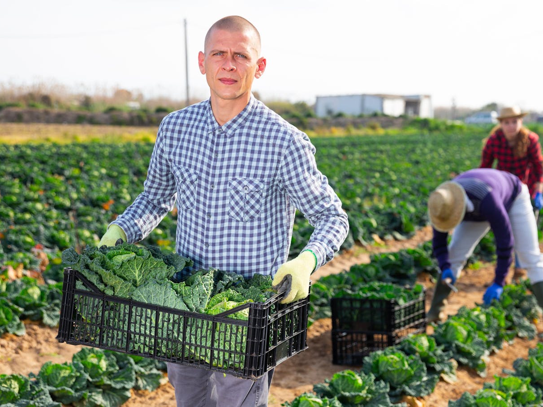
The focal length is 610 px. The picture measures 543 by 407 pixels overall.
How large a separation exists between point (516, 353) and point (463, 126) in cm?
4269

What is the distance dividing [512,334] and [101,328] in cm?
432

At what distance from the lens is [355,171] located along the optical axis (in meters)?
16.1

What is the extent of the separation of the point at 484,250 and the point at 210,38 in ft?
23.8

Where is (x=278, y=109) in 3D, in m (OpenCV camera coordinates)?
(0.49, -6.63, 42.87)

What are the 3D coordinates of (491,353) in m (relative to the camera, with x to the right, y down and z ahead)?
(1.89, 1.29, 5.22)

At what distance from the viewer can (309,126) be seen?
4133 centimetres

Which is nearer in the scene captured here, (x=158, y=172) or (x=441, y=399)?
(x=158, y=172)

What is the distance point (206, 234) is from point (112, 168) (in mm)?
12582

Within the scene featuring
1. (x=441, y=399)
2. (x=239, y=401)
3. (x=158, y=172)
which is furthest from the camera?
(x=441, y=399)

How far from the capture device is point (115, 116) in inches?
1553

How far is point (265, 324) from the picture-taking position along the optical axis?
1.96 metres

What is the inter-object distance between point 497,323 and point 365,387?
6.48 feet

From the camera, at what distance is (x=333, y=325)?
4.80m

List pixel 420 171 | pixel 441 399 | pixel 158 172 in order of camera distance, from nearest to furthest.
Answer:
1. pixel 158 172
2. pixel 441 399
3. pixel 420 171

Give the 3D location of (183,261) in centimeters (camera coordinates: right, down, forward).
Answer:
(-35, 23, 242)

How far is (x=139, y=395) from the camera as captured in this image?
421 cm

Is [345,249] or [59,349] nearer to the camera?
[59,349]

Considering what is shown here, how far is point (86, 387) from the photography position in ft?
13.0

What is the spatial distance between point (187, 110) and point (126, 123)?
38200mm

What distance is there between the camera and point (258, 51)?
7.78 feet

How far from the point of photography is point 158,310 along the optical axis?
2.07 meters
